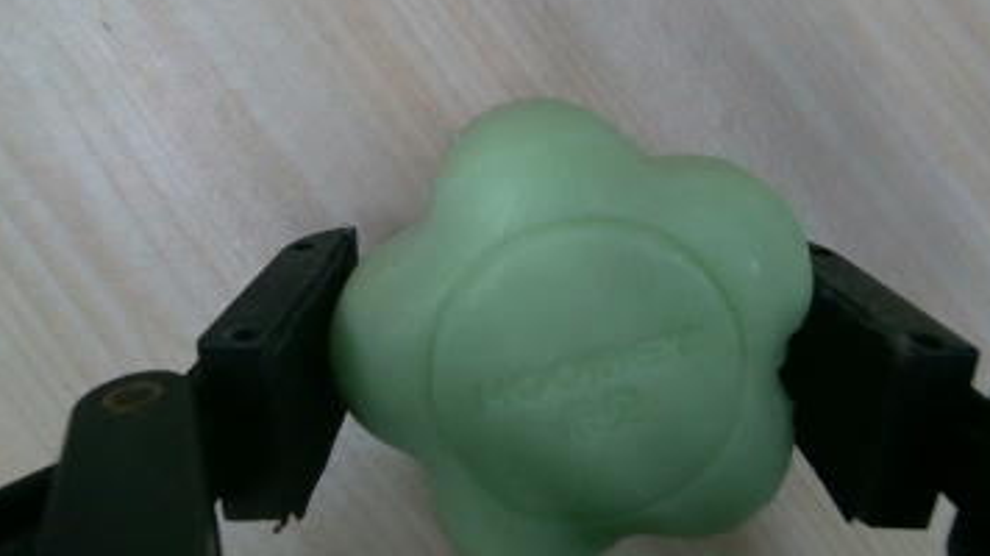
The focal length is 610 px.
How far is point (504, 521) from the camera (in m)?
0.073
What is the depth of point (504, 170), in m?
0.068
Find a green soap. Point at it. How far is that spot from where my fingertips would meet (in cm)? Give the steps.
Where the fingertips would meet: pixel (539, 257), depth: about 11.2 cm
Green soap: pixel (563, 326), depth: about 6.6 cm
Forward = object depth - fingertip depth = 6.6 - 11.2 = -4.6 cm
Right of the fingertips: about -0.1 cm
Down from the fingertips: about 0.5 cm
Straight-line distance = sqrt(forward^2 + right^2 + down^2) = sqrt((-4.6)^2 + (-0.1)^2 + 0.5^2) = 4.6 cm
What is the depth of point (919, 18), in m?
0.112
